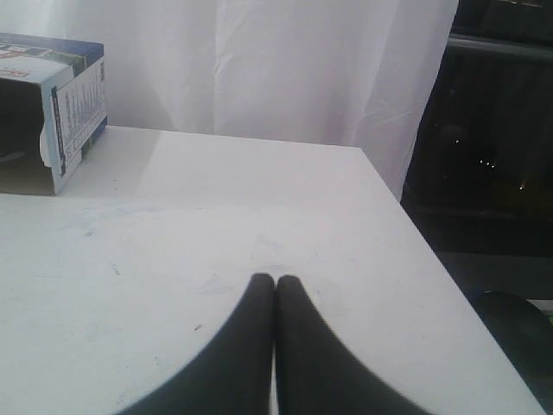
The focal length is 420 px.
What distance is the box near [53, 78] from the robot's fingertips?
about 17.5 inches
